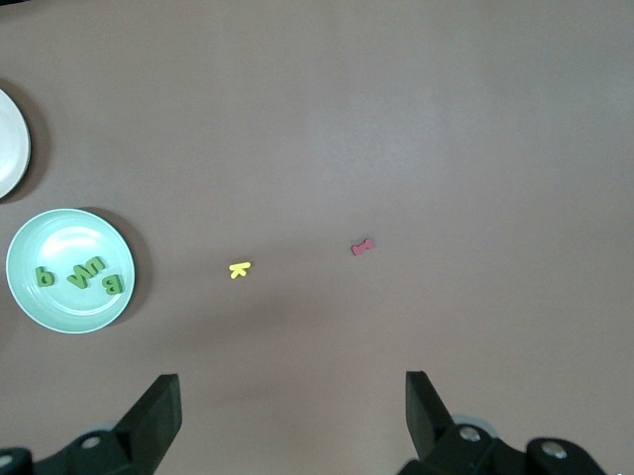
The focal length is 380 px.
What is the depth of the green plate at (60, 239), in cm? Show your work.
Real span ≈ 19.3 cm
Opposite edges: (7, 271), (134, 271)
Span in pixels = 134 - 7 = 127 px
Distance = focal length * real span / span in pixels = 380 * 19.3 / 127 = 57.7 cm
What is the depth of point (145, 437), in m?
0.12
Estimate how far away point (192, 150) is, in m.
0.59
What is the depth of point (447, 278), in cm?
61.8
